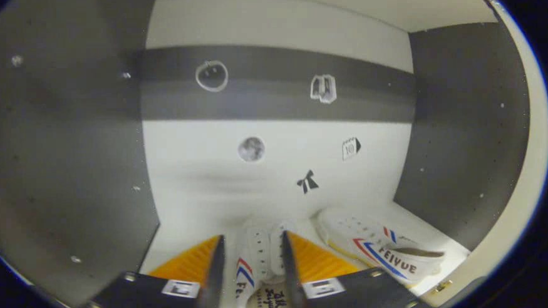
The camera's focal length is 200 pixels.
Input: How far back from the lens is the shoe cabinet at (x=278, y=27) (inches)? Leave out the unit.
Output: 8.8
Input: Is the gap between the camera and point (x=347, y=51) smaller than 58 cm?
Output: yes
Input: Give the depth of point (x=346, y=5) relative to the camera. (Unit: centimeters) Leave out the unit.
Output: 22.3
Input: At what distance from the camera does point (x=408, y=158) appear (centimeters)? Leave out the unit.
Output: 35.9
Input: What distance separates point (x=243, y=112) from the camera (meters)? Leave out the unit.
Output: 0.258
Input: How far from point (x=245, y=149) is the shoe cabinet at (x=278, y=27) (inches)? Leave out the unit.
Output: 8.0
